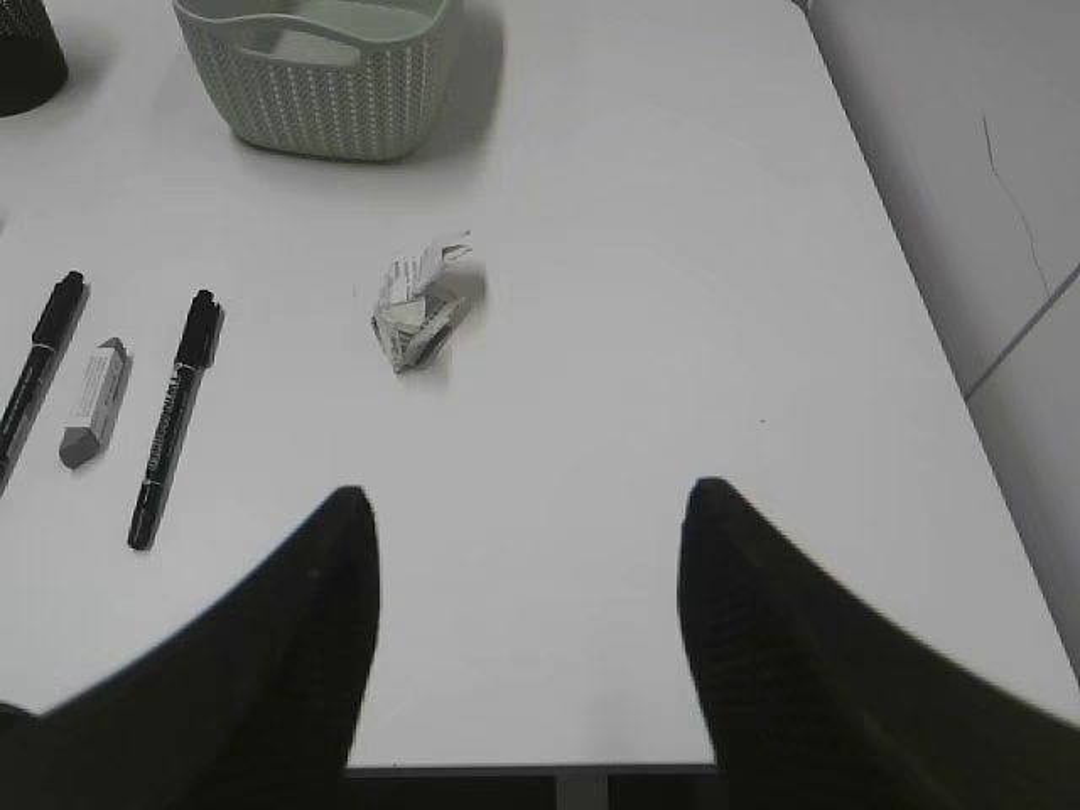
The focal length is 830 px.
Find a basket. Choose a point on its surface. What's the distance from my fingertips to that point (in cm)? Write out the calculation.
Where the fingertips would meet: at (535, 547), depth ~ 12.1 cm
Basket: at (309, 76), depth ~ 44.5 cm
Forward = object depth - fingertip depth = 44.5 - 12.1 = 32.4 cm
Right of the fingertips ~ -12.3 cm
Down from the fingertips ~ -18.4 cm
Straight-line distance = sqrt(forward**2 + right**2 + down**2) = sqrt(32.4**2 + (-12.3)**2 + (-18.4)**2) = 39.2 cm
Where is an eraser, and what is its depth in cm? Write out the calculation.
Location: (88, 429)
Opposite edges: (75, 468), (119, 340)
Size in pixels = sqrt((119 - 75)**2 + (468 - 340)**2) = 135 px
Real size ~ 6.3 cm
Distance from the camera = focal length * real size / size in pixels = 830 * 6.3 / 135 = 38.7 cm
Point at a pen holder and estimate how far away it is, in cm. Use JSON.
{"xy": [31, 58], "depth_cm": 49.5}
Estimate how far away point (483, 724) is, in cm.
31.8
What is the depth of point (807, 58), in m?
0.62
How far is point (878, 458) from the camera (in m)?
0.41
